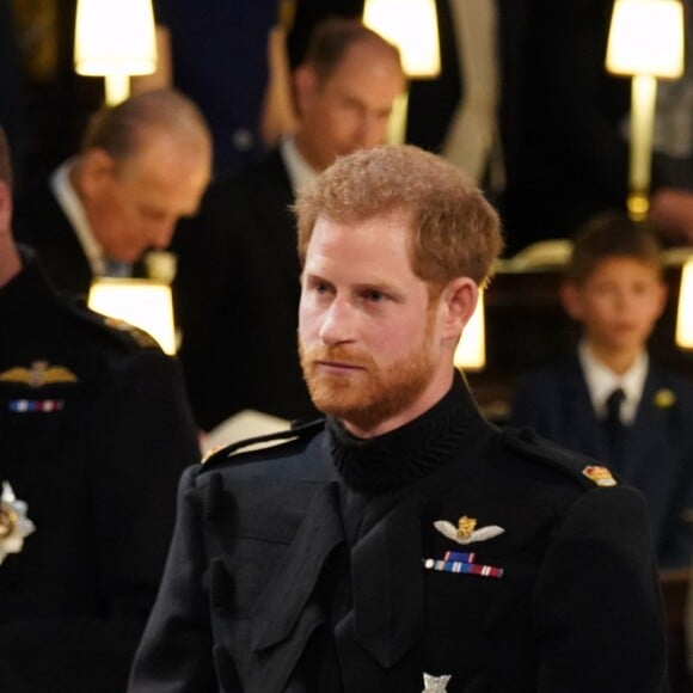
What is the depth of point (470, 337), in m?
13.906
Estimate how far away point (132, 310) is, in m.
11.578
